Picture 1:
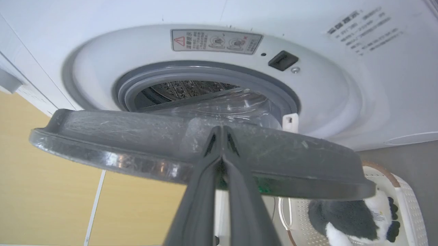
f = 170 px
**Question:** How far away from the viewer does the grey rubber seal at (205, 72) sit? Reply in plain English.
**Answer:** About 19.5 cm from the camera.

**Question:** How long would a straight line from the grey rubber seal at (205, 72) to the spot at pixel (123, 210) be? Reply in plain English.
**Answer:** roughly 105.4 cm

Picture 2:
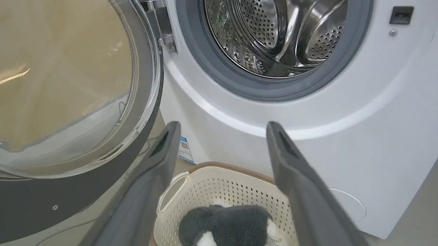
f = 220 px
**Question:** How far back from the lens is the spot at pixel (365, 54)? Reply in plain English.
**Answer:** About 30.6 cm from the camera.

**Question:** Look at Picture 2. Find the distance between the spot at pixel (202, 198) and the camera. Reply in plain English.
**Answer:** I'd say 58.7 cm.

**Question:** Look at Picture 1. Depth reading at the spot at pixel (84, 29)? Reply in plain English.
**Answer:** 12.1 cm or so.

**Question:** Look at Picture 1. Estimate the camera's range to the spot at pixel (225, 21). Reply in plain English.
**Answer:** The camera is 11.2 cm from the spot at pixel (225, 21).

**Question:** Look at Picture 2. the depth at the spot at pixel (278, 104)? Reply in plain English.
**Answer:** Looks like 43.2 cm.

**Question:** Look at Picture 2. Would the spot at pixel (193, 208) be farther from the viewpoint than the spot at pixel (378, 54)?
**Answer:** yes

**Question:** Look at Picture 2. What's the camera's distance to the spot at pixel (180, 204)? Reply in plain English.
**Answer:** I'd estimate 52.0 cm.

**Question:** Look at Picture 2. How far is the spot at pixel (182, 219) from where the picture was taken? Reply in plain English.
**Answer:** That's 52.1 cm.

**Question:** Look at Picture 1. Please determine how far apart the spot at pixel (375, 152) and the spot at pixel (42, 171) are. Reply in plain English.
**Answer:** Just about 140.1 cm.

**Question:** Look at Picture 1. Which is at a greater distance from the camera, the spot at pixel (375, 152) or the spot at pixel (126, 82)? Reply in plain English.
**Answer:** The spot at pixel (375, 152) is more distant.

